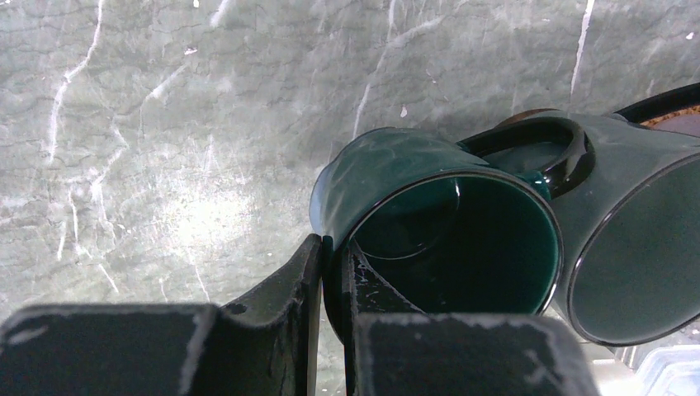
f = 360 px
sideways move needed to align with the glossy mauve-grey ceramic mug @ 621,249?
right: 15.0 centimetres
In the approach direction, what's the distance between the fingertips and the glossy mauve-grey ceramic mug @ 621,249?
1.8 centimetres
